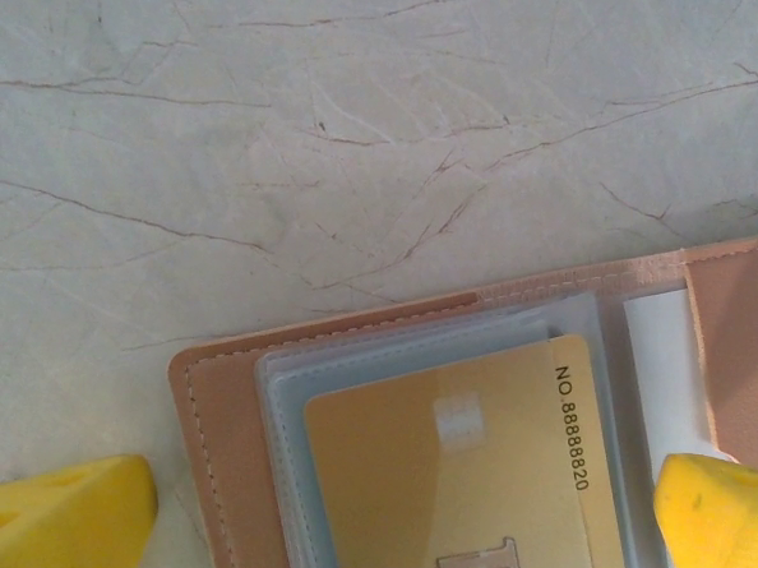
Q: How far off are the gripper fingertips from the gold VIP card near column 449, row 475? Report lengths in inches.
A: 0.3 inches.
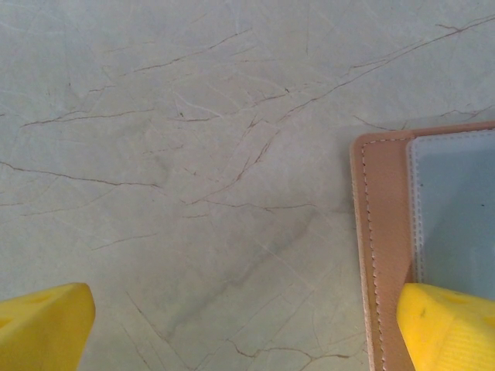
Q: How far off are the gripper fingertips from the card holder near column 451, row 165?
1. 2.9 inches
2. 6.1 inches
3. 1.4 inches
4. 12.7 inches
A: 1. 2.9 inches
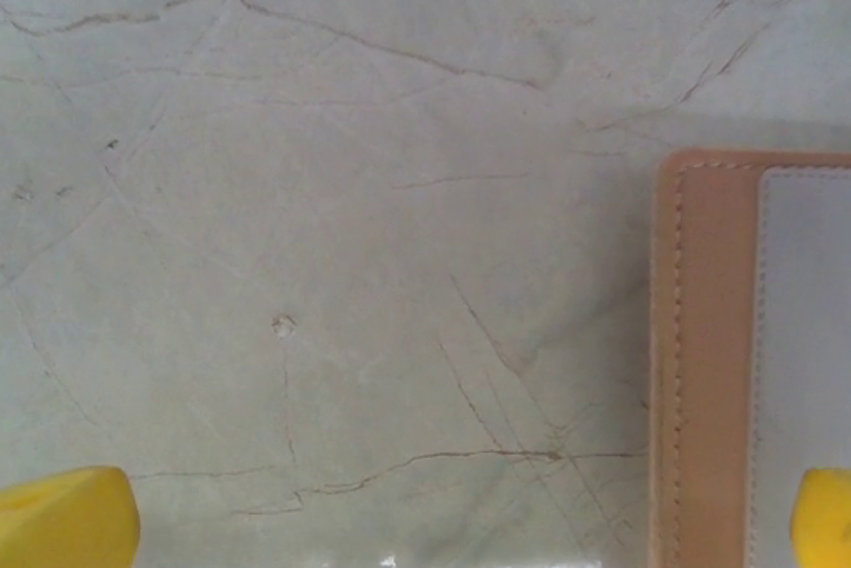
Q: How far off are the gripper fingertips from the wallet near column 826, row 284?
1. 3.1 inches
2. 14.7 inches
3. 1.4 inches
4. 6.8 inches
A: 1. 3.1 inches
